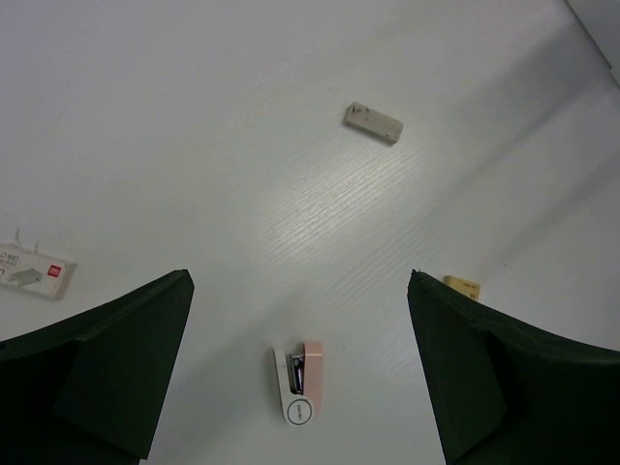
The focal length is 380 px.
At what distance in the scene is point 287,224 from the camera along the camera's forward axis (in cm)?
34.6

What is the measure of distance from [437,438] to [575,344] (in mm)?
330

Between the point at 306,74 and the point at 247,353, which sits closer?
the point at 247,353

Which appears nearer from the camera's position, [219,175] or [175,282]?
[175,282]

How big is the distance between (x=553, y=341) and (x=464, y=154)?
0.33 meters

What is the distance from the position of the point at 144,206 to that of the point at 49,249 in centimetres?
8.3

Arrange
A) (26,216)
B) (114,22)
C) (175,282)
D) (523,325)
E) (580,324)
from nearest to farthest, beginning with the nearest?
(523,325) → (175,282) → (26,216) → (114,22) → (580,324)

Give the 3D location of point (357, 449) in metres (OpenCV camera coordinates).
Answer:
(0.040, 0.196, 0.341)

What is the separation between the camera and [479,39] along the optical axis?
1.290 ft

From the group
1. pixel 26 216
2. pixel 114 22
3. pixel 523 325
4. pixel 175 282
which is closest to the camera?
pixel 523 325

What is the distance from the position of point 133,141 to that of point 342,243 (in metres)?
0.21

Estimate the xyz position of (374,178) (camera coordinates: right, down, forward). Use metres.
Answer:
(0.058, -0.052, 0.363)

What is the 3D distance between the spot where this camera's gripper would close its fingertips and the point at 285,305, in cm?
19.7

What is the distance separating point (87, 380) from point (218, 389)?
10.47 inches

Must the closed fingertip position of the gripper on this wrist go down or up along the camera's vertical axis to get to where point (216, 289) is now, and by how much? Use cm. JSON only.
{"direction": "down", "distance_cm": 3.1}

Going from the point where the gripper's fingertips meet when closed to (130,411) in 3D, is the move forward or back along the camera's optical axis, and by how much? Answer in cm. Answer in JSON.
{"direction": "back", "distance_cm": 4.7}

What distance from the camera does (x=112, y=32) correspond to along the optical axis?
0.33 metres

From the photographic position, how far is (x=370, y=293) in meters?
0.35

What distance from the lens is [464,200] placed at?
1.235ft

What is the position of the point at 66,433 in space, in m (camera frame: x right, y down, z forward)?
(-0.050, 0.041, 0.076)

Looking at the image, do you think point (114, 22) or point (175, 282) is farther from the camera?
point (114, 22)

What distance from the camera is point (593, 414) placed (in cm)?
5.5

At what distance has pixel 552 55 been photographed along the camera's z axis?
16.00 inches

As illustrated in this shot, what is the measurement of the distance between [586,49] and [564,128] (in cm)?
9.6

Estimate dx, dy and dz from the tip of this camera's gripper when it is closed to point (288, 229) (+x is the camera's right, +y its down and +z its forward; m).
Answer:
(-0.016, -0.022, 0.196)

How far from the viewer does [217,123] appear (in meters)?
0.34

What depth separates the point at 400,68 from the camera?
376 mm
